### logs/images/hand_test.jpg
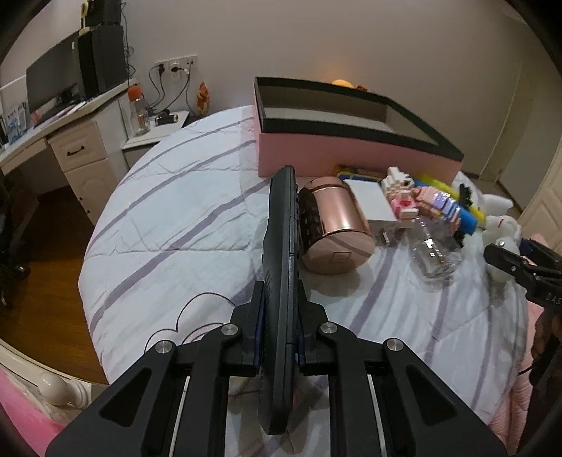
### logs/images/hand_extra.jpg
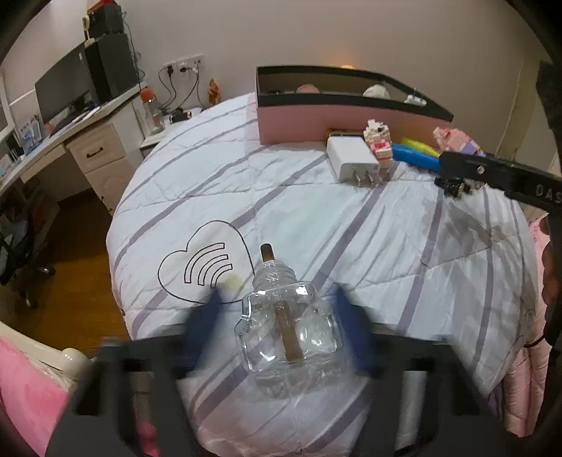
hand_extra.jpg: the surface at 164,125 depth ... 0.986 meters
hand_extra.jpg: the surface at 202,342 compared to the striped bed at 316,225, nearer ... the surface at 202,342
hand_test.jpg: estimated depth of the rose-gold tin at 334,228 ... 0.115 meters
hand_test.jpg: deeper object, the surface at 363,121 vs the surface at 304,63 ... the surface at 304,63
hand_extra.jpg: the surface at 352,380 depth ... 0.085 meters
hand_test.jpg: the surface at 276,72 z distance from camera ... 1.011 meters
